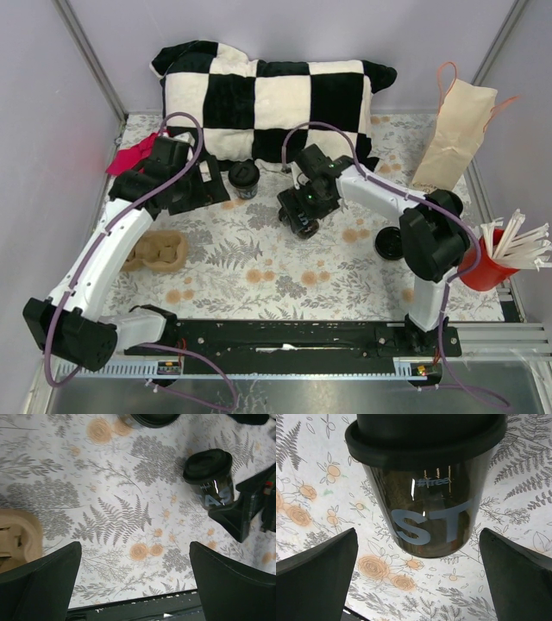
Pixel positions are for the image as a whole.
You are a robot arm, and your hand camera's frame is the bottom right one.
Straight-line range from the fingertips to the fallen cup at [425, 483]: 5.4 cm.
